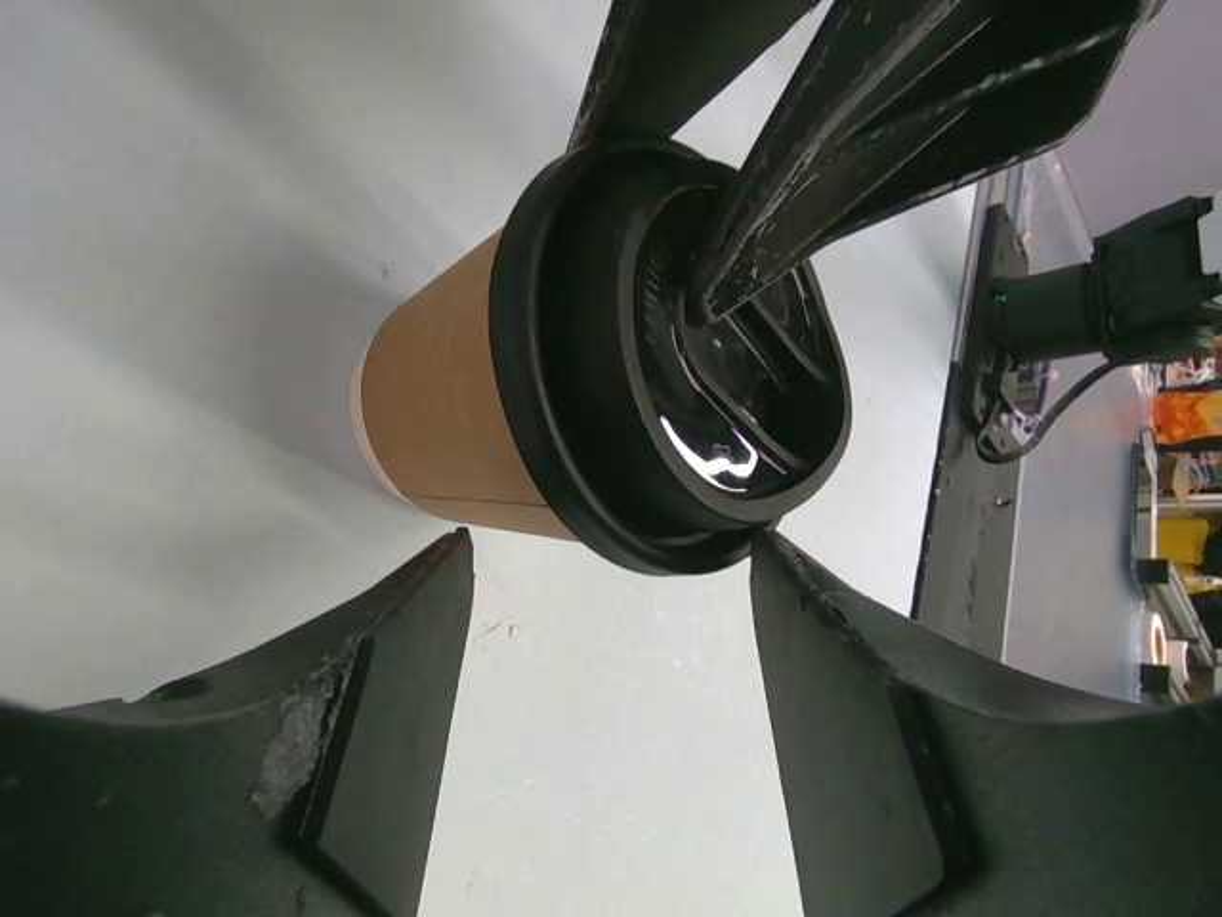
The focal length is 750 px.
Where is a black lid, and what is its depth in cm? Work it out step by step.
Pixel: (673, 430)
Edge pixels: (595, 150), (732, 562)
Apparent size = √((732 - 595)² + (562 - 150)²) = 434 px
True size ≈ 8.4 cm
Depth = focal length × true size / apparent size = 750 × 8.4 / 434 = 14.5 cm
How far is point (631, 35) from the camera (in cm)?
13.9
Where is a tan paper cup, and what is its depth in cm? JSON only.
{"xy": [434, 438], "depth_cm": 16.6}
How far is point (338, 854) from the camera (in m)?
0.079
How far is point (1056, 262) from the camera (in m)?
0.677
